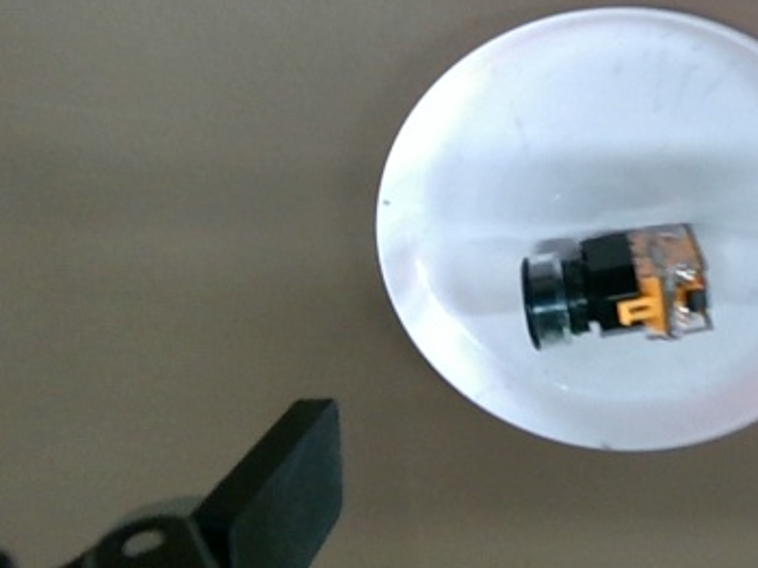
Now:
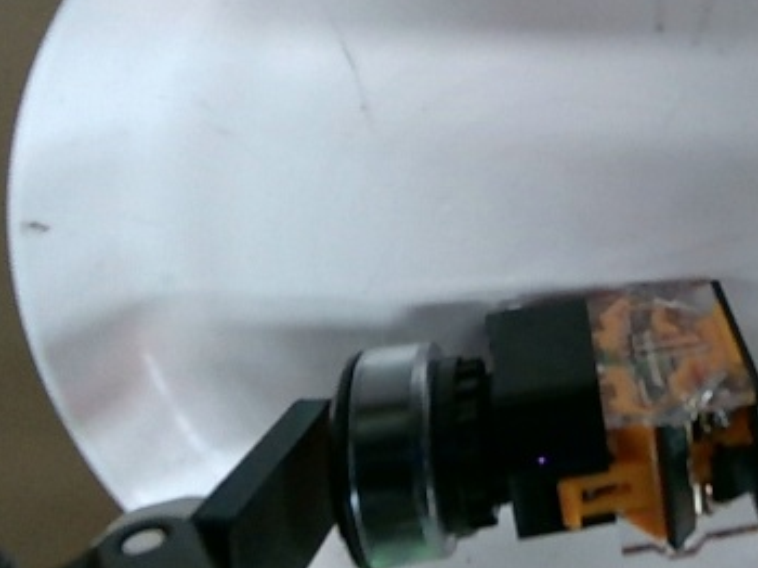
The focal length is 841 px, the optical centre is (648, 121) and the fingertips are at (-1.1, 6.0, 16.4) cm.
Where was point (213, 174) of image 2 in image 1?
[454, 179]
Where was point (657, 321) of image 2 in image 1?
[659, 241]
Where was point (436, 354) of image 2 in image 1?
[562, 257]
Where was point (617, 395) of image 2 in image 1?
[642, 268]
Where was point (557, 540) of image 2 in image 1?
[617, 333]
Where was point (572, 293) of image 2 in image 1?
[620, 231]
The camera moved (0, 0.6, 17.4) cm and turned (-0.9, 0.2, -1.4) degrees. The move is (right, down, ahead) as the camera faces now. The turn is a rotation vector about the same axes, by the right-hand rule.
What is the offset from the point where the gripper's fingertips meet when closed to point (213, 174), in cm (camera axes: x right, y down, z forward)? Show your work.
Same point in image 1: (454, 179)
Lens distortion: small
Corrected for the turn = (454, 179) rotated by (0.9, -0.2, 1.4) degrees = (450, 161)
Parallax in x = 450 - 213 = 237 px
Pixels from centre = 450 - 648 = -198 px
Depth = (focal length * move right - pixels from centre * move ahead) / parallax = (841 * 0 - (-198) * 17.4) / 237 = (0 - (-3445.2)) / 237 = 3445.2 / 237 = 14.5 cm
Right of the camera = (x - centre x) * depth / focal length = (213 - 648) * 14.5 / 841 = -7.5 cm
Down from the camera = (y - centre y) * depth / focal length = (174 - 121) * 14.5 / 841 = 0.9 cm
From the fingertips = (right, down, depth) - fingertips = (-7.5, 0.9, 14.5) - (-1.1, 6.0, 16.4) = (-6.4, -5.1, -1.9) cm
Is that point where the fingertips would close? no
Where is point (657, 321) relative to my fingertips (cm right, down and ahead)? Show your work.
Same point in image 1: (659, 241)
Lens distortion: small
Corrected for the turn = (659, 241) rotated by (0.9, -0.2, 1.4) degrees = (653, 228)
Parallax in y = 228 - 321 = -93 px
Pixels from centre = 228 - 121 = 107 px
Depth = (focal length * move down - pixels from centre * move ahead) / parallax = (841 * 0.6 - 107 * 17.4) / (-93) = (504.6 - 1861.8) / (-93) = -1357.2 / (-93) = 14.6 cm
Right of the camera = (x - centre x) * depth / focal length = (657 - 648) * 14.6 / 841 = 0.2 cm
Down from the camera = (y - centre y) * depth / focal length = (321 - 121) * 14.6 / 841 = 3.5 cm
From the fingertips = (right, down, depth) - fingertips = (0.2, 3.5, 14.6) - (-1.1, 6.0, 16.4) = (1.3, -2.5, -1.8) cm
Is that point where the fingertips would close? no
